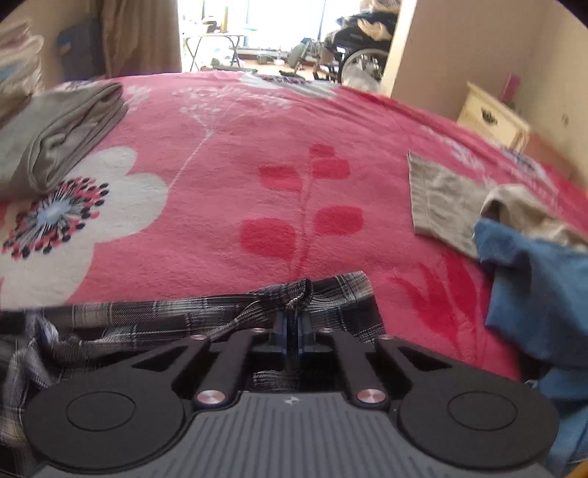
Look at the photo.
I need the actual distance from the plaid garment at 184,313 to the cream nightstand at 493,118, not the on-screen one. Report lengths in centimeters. 125.8 centimeters
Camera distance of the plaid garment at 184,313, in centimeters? 15.6 centimeters
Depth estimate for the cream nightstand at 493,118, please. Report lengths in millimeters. 809 millimeters
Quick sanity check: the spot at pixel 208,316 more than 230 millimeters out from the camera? no
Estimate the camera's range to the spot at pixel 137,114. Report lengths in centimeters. 33.9 centimeters
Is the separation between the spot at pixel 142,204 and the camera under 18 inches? yes
